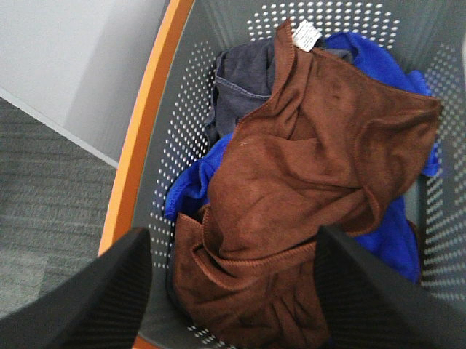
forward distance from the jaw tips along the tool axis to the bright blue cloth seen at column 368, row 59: 32.3 centimetres
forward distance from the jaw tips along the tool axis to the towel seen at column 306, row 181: 21.1 centimetres
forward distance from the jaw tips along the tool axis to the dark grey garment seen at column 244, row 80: 30.8 centimetres
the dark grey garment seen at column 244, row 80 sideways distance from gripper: Right: 1.9 centimetres
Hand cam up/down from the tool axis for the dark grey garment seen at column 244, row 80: Up
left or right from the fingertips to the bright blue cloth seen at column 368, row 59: Right
